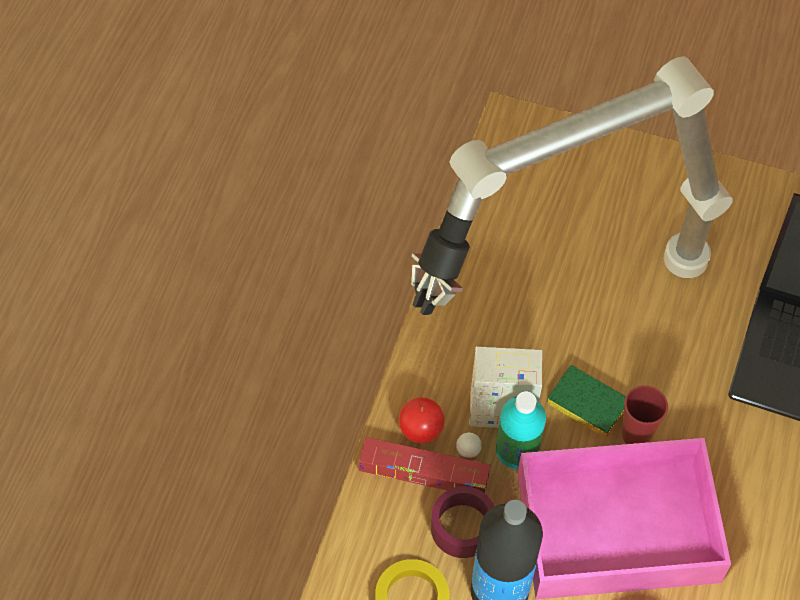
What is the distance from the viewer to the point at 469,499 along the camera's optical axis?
2489 millimetres

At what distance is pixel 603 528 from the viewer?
2492mm

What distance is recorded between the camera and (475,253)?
2743 mm

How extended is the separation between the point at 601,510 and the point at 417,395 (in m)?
0.35

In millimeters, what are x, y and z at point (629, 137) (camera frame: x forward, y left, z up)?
(2869, -406, 288)

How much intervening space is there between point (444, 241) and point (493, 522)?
1.335 ft

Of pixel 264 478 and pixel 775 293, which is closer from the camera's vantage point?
pixel 775 293

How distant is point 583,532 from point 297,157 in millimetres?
1622

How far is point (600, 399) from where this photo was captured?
2.58 metres

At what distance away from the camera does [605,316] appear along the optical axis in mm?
2685

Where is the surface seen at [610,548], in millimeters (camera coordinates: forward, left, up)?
(2476, -322, -380)

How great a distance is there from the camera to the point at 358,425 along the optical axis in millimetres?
3504

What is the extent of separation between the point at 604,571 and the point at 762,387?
44.7 centimetres

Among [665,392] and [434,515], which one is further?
[665,392]

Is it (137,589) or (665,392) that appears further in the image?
(137,589)

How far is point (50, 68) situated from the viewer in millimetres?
3979

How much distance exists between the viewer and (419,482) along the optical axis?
2521 mm
